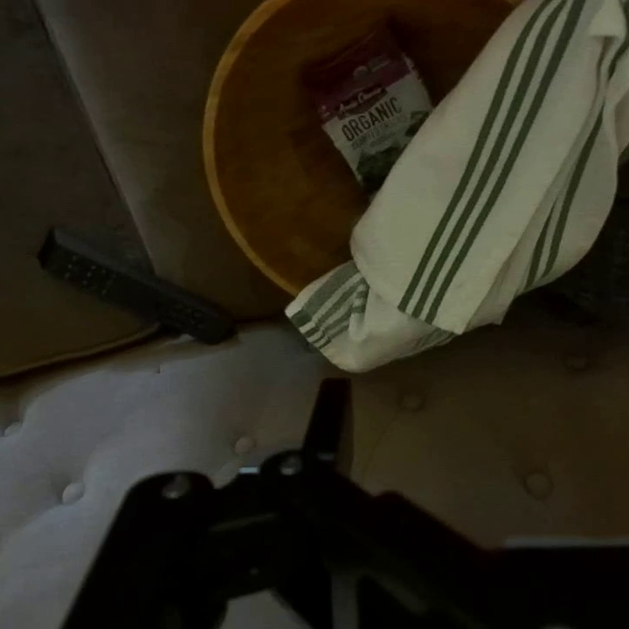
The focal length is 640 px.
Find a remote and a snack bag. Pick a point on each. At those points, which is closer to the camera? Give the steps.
Remote: at (133, 284), depth ≈ 62.3 cm
Snack bag: at (374, 109), depth ≈ 52.1 cm
Comparison: 52.1 < 62.3
Answer: snack bag
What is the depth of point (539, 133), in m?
0.386
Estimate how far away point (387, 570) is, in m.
0.085
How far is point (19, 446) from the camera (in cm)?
63.2
